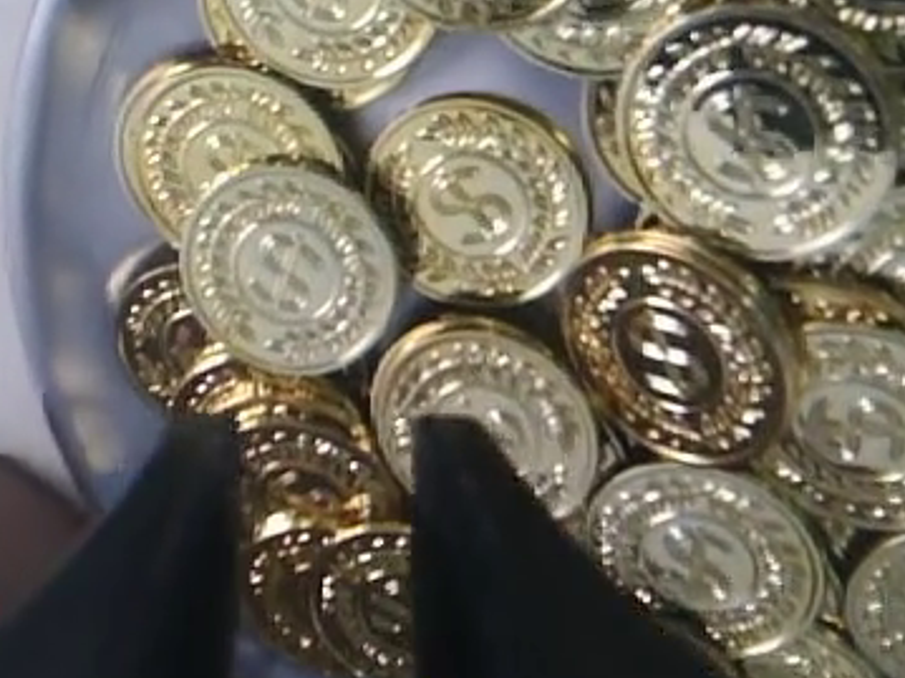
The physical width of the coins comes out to 30 millimeters.
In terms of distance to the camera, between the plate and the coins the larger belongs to the plate.
